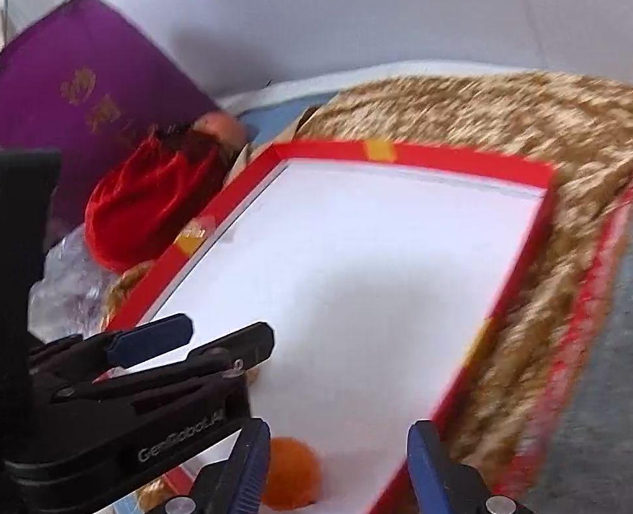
Is the surface at (328, 59) out past 800 mm from the camera?
no
Report the depth value at the surface at (452, 368).
The surface at (452, 368) sits about 182 mm away.
If I'm looking through this camera, how far away is the surface at (209, 104)?
Roughly 570 mm.
From this vantage point, how far off is the surface at (282, 102)?
Somewhere near 529 mm.
Roughly how far is the surface at (458, 440) from the surface at (328, 59) in the actual scene?
Straight line: 492 mm.
Could you estimate how far the surface at (458, 440) is from the camera?
I'd say 157 mm.
Distance of the surface at (183, 369) from the lens?
130 mm, roughly.
Depth reading at the surface at (249, 453)?
Depth: 93 mm.
